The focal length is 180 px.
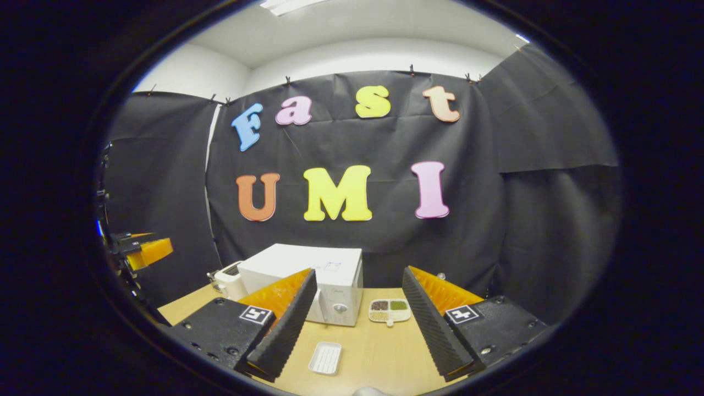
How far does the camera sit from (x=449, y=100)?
0.744 metres

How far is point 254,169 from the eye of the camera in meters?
0.948

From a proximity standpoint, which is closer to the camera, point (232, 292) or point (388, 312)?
point (232, 292)

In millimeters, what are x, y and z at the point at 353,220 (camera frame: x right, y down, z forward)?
(-7, 108, 896)

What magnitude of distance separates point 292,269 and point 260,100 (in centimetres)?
121.1

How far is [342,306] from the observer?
45.1cm

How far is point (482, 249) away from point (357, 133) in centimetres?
97.7

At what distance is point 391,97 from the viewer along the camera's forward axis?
2.704ft

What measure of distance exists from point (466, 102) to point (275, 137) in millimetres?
1158

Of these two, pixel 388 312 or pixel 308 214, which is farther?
pixel 308 214

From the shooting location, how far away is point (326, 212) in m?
0.917

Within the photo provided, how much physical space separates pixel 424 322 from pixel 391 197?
798mm

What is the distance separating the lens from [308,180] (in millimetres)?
921

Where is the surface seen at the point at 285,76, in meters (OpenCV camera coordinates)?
(-0.490, -1.016, 0.872)

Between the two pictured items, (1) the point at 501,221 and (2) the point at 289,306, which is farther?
(1) the point at 501,221

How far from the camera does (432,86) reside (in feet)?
2.491

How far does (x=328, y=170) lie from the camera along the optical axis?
0.903 m
